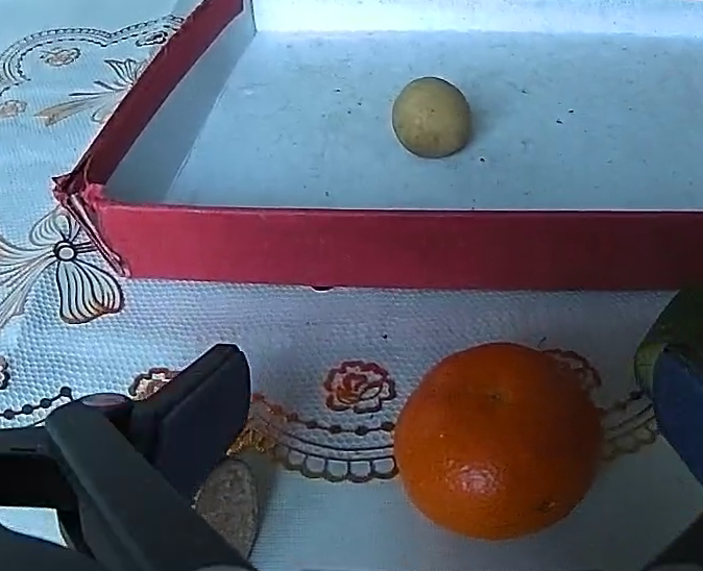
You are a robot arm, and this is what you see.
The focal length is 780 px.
[request] farther from camera: the surface at (665, 448) or the surface at (367, 200)? Answer in a sentence.
[reply] Between the surface at (665, 448) and the surface at (367, 200), the object deeper in the scene is the surface at (367, 200).
[request] Next, the distance between the surface at (665, 448) and the surface at (693, 407). Answer in a sentence.
[reply] The surface at (665, 448) and the surface at (693, 407) sit about 7.0 centimeters from each other.
[request] How far is the surface at (272, 445) away from the surface at (585, 60)? Answer in a sentence.
[reply] distance from the surface at (272, 445) to the surface at (585, 60) is roughly 22.9 centimeters
[request] Next, the distance between the surface at (367, 200) and the surface at (37, 338). Answer in a sentence.
[reply] The distance from the surface at (367, 200) to the surface at (37, 338) is 11.5 centimeters.
